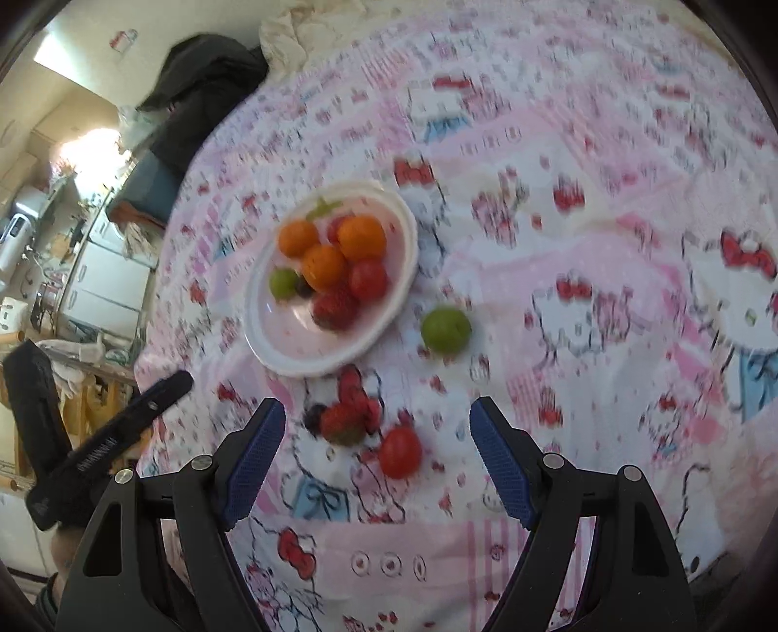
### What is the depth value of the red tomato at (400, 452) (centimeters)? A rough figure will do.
about 17 centimeters

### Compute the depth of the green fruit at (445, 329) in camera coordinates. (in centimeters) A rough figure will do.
about 18 centimeters

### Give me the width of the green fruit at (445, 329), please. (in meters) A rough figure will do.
about 0.03 meters

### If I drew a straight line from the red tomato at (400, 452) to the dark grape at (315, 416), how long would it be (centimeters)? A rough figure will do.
about 8 centimeters

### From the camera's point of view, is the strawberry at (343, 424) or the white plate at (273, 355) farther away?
the white plate

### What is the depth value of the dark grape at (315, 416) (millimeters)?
about 224 millimeters

